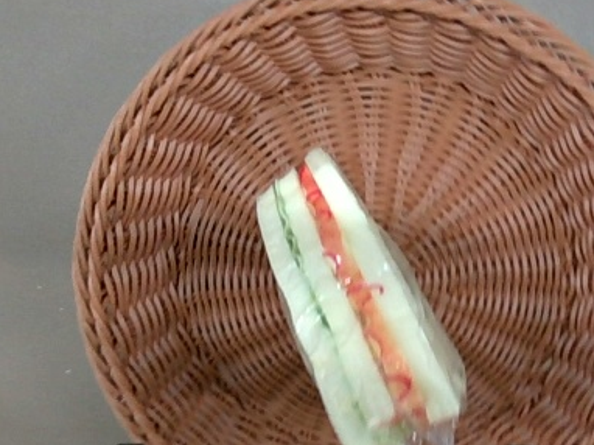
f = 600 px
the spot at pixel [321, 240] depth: 27 cm
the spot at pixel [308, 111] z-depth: 32 cm
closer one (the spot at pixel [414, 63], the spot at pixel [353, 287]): the spot at pixel [353, 287]
